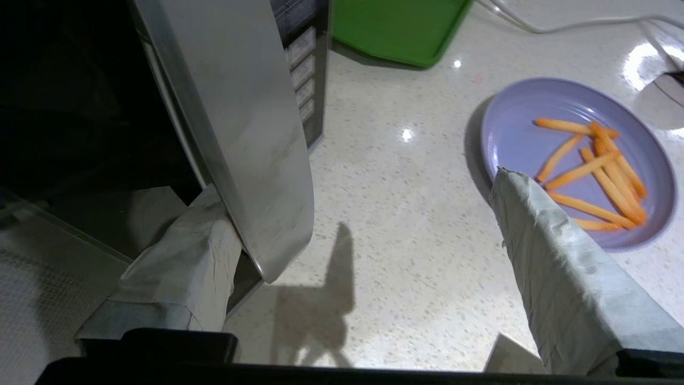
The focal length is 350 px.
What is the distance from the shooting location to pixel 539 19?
46.2 cm

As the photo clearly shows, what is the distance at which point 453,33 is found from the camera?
0.42 metres

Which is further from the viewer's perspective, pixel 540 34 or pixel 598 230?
pixel 540 34

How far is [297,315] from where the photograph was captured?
267 mm

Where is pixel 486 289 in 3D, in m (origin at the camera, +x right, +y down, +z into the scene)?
(0.121, 0.080, 0.288)

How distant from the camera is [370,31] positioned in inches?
15.98

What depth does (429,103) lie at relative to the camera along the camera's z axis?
373mm

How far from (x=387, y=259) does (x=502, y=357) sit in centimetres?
11.7

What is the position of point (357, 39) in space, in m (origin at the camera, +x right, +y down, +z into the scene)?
(0.018, -0.176, 0.393)

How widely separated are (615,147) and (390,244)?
277 mm

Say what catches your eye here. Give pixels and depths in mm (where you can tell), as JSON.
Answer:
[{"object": "counter", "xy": [385, 229], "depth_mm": 305}, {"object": "green tray", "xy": [400, 27], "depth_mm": 422}, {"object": "microwave", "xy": [224, 122]}]

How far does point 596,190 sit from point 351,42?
0.994 feet

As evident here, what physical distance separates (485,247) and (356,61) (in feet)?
0.78

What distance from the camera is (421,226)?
30.8cm

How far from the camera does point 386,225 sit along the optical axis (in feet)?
1.00

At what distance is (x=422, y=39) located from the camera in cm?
42.0
